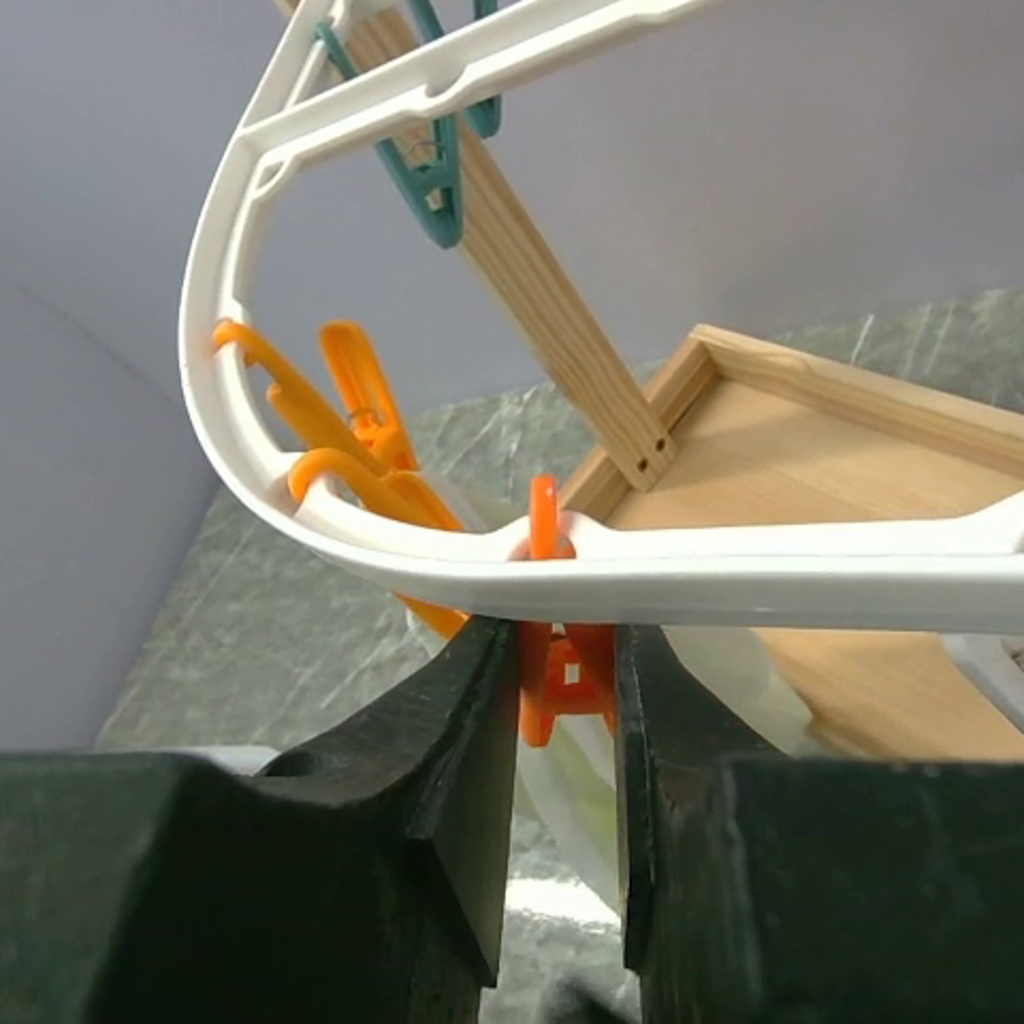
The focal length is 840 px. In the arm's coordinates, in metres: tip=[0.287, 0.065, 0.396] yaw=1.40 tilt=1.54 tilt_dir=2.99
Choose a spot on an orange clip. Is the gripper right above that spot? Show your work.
Orange clip: at (585, 651)
Spot straight below the gripper: (949, 961)
Offset right in the image ≈ 0.017 m (measured in the arm's xy plane; from this camera angle, the point appears left of the landing spot)
Offset up in the image ≈ -0.023 m (measured in the arm's xy plane; from this camera angle, the point appears above the landing spot)
Image right, in the arm's axes = (cos(yaw), sin(yaw)) = (cos(1.40), sin(1.40)) = (0.170, 0.985)
Image up, in the arm's axes = (-sin(yaw), cos(yaw)) = (-0.985, 0.170)
Move = offset right * image right + offset up * image up = 0.017 * (0.170, 0.985) + (-0.023) * (-0.985, 0.170) = (0.026, 0.013) m
Goal = tip + move = (0.287, 0.065) + (0.026, 0.013) = (0.313, 0.078) m
Length of the move = sqrt(0.026^2 + 0.013^2) = 0.029 m
Lined up (within 0.02 m)? 0.029 >= 0.02, so no
